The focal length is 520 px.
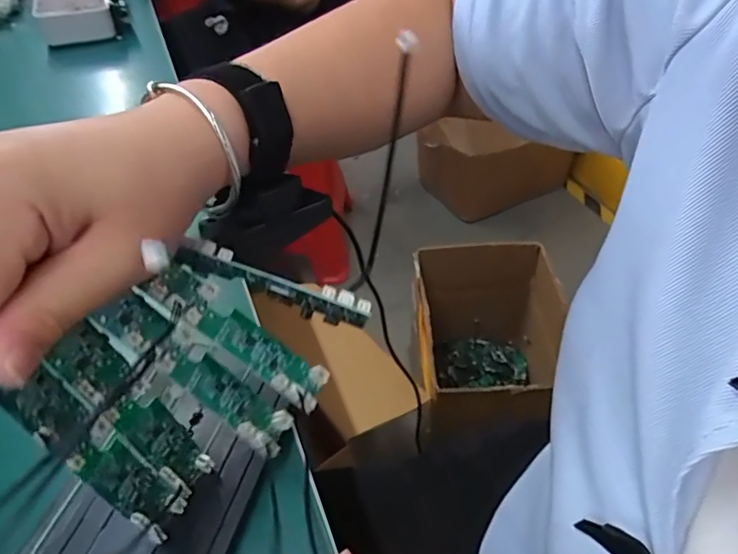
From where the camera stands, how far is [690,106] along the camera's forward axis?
0.216 m

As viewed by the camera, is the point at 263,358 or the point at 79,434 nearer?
the point at 79,434

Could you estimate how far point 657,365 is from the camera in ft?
0.698

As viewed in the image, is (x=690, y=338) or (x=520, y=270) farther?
(x=520, y=270)

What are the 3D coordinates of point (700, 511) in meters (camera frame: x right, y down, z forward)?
(0.120, 0.085, 0.190)

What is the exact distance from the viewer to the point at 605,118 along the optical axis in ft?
0.902

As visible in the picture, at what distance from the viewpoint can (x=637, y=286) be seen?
23.3cm

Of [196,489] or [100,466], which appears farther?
[196,489]

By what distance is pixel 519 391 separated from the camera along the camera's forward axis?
772 millimetres

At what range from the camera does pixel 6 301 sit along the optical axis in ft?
0.585

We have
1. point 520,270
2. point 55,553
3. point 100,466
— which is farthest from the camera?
point 520,270

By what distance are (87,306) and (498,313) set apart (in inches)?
39.17

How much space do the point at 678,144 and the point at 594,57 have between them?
70mm

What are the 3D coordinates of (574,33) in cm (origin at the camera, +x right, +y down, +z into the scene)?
(10.4, -12.3, 26.4)

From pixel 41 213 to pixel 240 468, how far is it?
0.167m

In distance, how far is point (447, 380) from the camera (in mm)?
1071

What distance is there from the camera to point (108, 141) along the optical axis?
0.198m

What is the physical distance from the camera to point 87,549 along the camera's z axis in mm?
258

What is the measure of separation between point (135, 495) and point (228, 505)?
48mm

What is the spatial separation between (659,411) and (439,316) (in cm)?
89.7

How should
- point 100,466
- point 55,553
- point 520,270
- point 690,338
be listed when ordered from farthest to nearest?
point 520,270 > point 55,553 > point 100,466 > point 690,338

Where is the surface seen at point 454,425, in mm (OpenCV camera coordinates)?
(126, 217, 766)

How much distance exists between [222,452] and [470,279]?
0.807 meters
